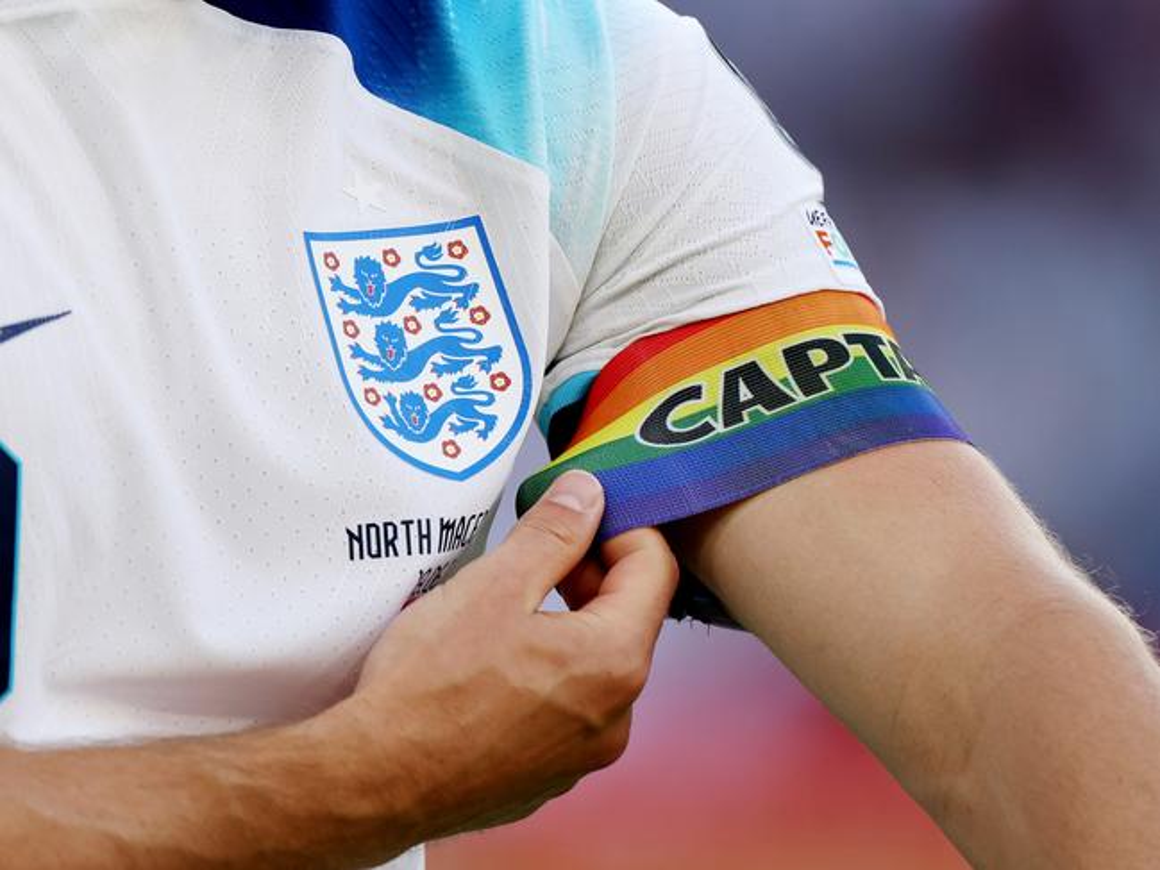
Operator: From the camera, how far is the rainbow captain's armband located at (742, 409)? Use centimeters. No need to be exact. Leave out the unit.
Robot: 84
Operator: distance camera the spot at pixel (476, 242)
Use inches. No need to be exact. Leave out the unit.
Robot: 33
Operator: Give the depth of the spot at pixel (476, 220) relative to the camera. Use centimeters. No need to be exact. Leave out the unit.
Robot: 85
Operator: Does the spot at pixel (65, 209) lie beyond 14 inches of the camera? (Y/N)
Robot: Y
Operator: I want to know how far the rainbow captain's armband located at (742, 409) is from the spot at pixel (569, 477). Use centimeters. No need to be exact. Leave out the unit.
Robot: 6
